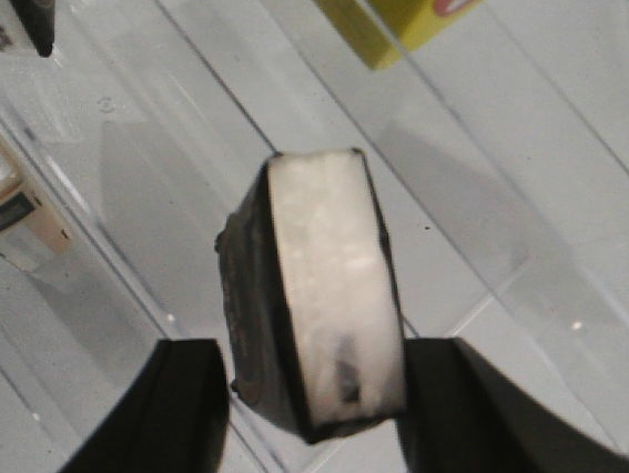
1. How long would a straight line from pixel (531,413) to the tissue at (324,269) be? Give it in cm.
4.2 centimeters.
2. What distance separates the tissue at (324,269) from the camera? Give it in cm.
10.4 centimeters.
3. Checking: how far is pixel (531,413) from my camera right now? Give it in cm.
8.6 centimeters.
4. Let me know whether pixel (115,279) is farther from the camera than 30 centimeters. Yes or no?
No.
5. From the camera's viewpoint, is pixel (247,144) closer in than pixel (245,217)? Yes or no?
No.
